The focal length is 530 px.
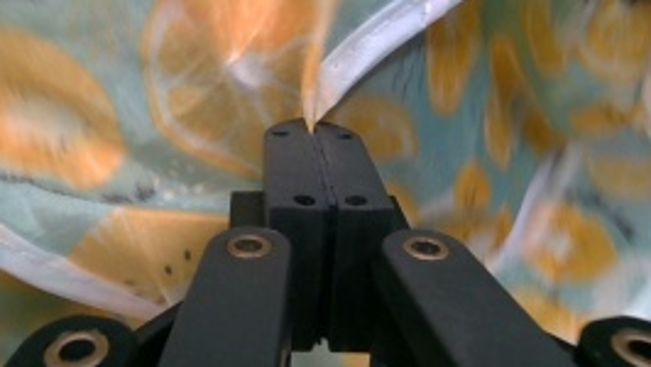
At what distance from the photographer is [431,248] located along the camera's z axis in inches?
3.03

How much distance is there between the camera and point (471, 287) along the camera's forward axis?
6.8 cm

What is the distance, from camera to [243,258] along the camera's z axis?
7.1 cm

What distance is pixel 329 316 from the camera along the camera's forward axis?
0.090 meters

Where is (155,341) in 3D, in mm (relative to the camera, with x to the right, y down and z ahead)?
(-21, 20, 65)

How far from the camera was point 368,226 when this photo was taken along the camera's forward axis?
0.082 metres

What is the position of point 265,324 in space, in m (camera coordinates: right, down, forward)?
(-0.007, 0.016, 0.060)

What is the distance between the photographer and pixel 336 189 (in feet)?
0.285

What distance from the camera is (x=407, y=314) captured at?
0.067 m

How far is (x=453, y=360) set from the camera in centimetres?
5.6

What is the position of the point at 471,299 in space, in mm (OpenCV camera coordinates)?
(17, 14, 66)

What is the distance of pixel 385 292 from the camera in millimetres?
74
